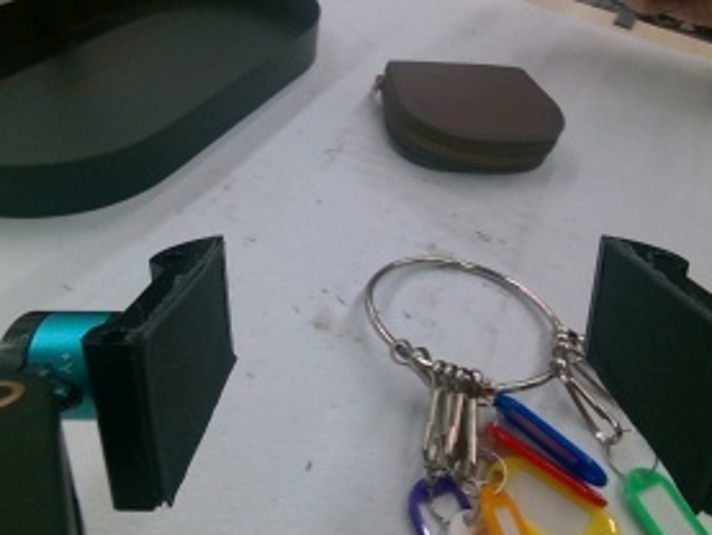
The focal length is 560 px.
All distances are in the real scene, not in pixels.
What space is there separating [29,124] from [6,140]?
17 millimetres

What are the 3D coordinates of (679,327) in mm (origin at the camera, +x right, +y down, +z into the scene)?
(48, 9, 82)

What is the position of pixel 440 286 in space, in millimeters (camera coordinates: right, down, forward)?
(41, 9, 267)

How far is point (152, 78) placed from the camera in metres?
0.358

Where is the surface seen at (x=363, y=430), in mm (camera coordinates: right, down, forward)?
(3, 61, 208)

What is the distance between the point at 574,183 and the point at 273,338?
21.9 cm

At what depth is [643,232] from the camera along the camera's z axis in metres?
0.320

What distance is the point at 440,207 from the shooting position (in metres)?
0.309

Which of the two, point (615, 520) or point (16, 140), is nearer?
point (615, 520)

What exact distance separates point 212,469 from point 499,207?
0.209 m

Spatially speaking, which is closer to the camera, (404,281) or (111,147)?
(404,281)

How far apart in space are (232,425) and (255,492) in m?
0.026

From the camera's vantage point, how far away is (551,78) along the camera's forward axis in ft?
1.463

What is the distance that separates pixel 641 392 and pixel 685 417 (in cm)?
1.1

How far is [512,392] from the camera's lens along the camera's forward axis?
9.06 inches

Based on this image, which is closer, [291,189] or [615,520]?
[615,520]

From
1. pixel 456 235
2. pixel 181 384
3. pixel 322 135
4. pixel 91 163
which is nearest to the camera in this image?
pixel 181 384

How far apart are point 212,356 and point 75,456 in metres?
0.124

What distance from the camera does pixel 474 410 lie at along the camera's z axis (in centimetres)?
20.5

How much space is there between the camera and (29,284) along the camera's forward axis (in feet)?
0.765

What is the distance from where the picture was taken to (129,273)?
244mm

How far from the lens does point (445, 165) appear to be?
0.332m

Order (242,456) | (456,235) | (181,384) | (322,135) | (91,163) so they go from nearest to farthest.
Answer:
(181,384), (242,456), (91,163), (456,235), (322,135)
